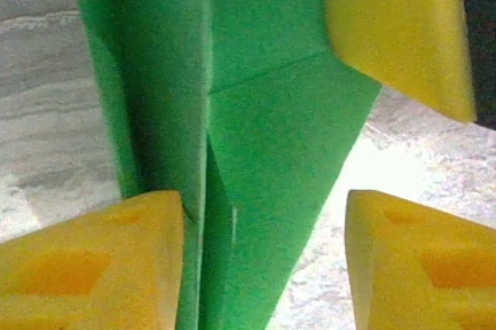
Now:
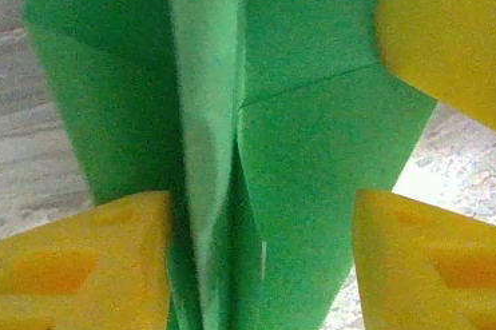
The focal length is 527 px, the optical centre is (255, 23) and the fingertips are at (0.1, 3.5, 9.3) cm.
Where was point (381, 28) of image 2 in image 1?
[330, 18]
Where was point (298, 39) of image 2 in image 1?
[260, 28]
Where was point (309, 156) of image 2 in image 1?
[272, 141]
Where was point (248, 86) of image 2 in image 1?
[215, 73]
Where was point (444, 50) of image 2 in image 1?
[381, 37]
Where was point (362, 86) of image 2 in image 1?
[316, 72]
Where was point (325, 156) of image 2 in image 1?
[285, 140]
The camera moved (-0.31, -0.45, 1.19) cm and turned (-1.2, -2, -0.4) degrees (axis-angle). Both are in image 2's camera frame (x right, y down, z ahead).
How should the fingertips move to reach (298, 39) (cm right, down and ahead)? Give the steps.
Match in image 1: (260, 28)
Lens distortion: small
Corrected for the turn = (260, 28) rotated by (1.2, 2, 0.4) degrees = (278, 17)
Disparity in y = 17 - 39 = -22 px
Pixels from centre = 17 - 23 = -6 px
Depth = (focal length * move down - pixels from centre * move ahead) / disparity = (527 * (-0.45) - (-6) * 1.19) / (-22) = (-237.15 - (-7.14)) / (-22) = -230.01 / (-22) = 10.5 cm
Right of the camera = (x - centre x) * depth / focal length = (298 - 255) * 10.5 / 527 = 0.9 cm
Down from the camera = (y - centre y) * depth / focal length = (39 - 23) * 10.5 / 527 = 0.3 cm
From the fingertips = (right, down, depth) - fingertips = (0.9, 0.3, 10.5) - (0.1, 3.5, 9.3) = (0.8, -3.2, 1.2) cm
Would the fingertips close on that exact spot? no
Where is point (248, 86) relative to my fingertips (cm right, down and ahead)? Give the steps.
Match in image 1: (215, 73)
Lens distortion: small
Corrected for the turn = (215, 73) rotated by (1.2, 2, 0.4) degrees = (233, 62)
Disparity in y = 62 - 86 = -24 px
Pixels from centre = 62 - 23 = 39 px
Depth = (focal length * move down - pixels from centre * move ahead) / disparity = (527 * (-0.45) - 39 * 1.19) / (-24) = (-237.15 - 46.41) / (-24) = -283.56 / (-24) = 11.8 cm
Right of the camera = (x - centre x) * depth / focal length = (248 - 255) * 11.8 / 527 = -0.2 cm
Down from the camera = (y - centre y) * depth / focal length = (86 - 23) * 11.8 / 527 = 1.4 cm
From the fingertips = (right, down, depth) - fingertips = (-0.2, 1.4, 11.8) - (0.1, 3.5, 9.3) = (-0.3, -2.1, 2.5) cm
Would the fingertips close on that exact spot? no
